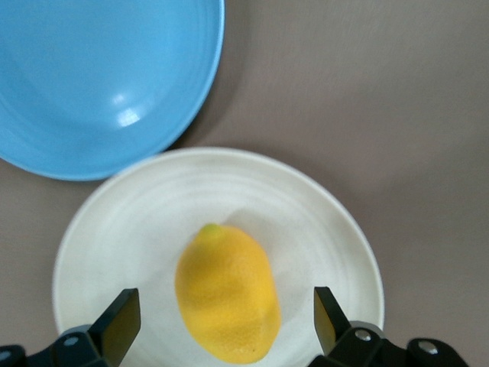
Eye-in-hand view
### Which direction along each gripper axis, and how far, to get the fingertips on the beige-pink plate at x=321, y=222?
0.059 m right, then 0.033 m up, then 0.028 m forward.

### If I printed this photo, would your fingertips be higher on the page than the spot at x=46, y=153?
No.

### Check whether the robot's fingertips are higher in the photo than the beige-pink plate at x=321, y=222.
No.

